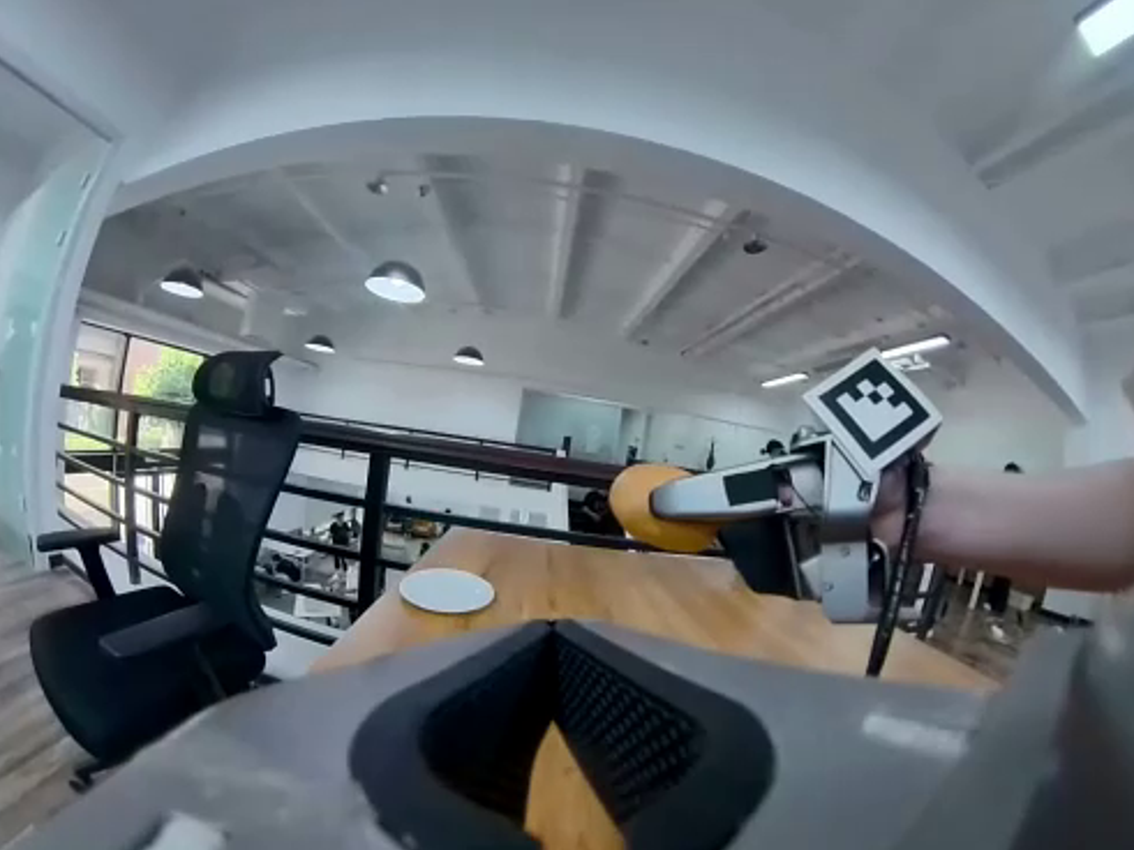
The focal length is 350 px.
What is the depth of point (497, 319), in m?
6.32
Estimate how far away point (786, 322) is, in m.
4.41
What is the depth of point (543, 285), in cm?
528.1
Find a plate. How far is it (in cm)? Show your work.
Pixel: (446, 592)
Opposite edges: (400, 591), (493, 591)
Span in pixels = 493 - 400 = 93 px
Actual span: about 15.0 cm
Distance from the camera = focal length * actual span / span in pixels = 350 * 15.0 / 93 = 56.5 cm
